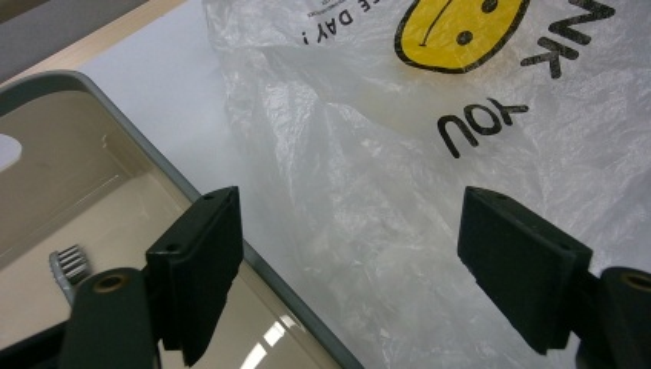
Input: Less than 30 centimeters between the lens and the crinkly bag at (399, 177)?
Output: yes
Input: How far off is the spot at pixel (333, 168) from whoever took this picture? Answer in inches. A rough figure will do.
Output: 9
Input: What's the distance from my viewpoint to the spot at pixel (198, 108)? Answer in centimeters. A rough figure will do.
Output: 29
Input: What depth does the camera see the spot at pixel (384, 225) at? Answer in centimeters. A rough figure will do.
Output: 21
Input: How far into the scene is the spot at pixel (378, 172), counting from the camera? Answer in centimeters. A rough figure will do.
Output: 23
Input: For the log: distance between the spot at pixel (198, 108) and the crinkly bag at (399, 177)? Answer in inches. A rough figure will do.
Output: 7
